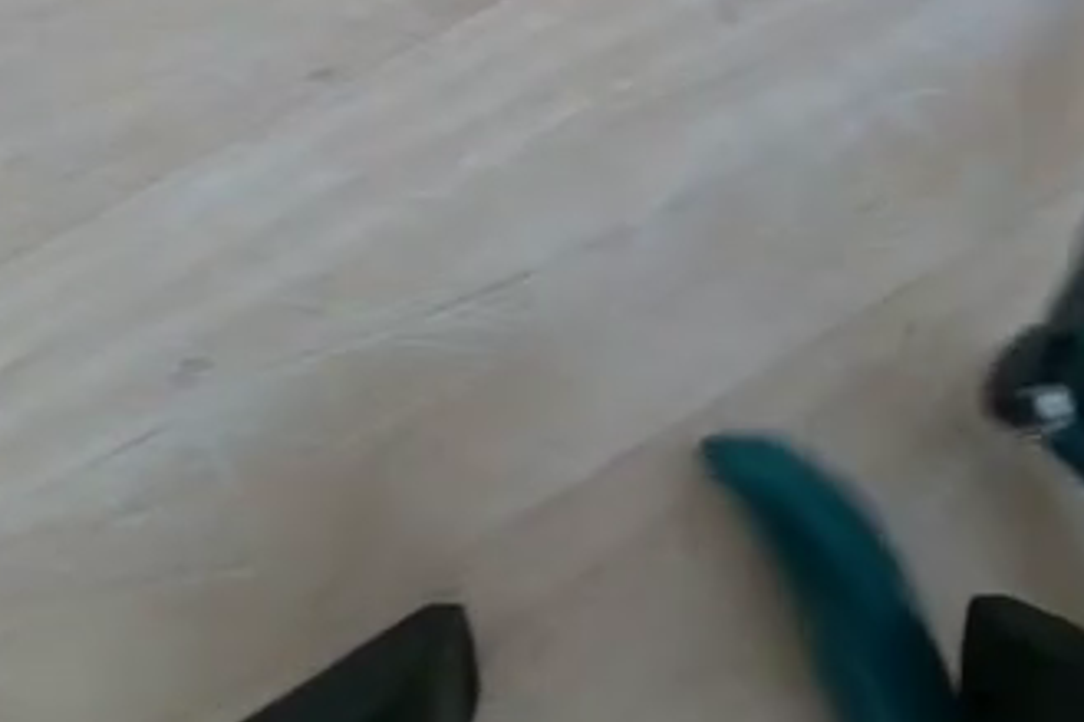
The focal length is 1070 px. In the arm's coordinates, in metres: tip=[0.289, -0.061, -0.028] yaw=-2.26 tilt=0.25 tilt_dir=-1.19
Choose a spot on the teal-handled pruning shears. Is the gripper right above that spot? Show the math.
Teal-handled pruning shears: pixel (924, 710)
Going straight down, the gripper lands at: (700, 638)
Error right in the picture ≈ 0.015 m
Error up in the picture ≈ -0.001 m
Picture right, in the arm's axes = (cos(yaw), sin(yaw)) = (cos(-2.26), sin(-2.26)) = (-0.636, -0.772)
Picture up, in the arm's axes = (-sin(yaw), cos(yaw)) = (0.772, -0.636)
Move = error right * picture right + error up * picture up = 0.015 * (-0.636, -0.772) + (-0.001) * (0.772, -0.636) = (-0.010, -0.011) m
Goal = tip + move = (0.289, -0.061) + (-0.010, -0.011) = (0.279, -0.072) m
Distance to move = sqrt((-0.010)^2 + (-0.011)^2) = 0.015 m
Lined up (within 0.02 m)? 0.015 < 0.02, so yes
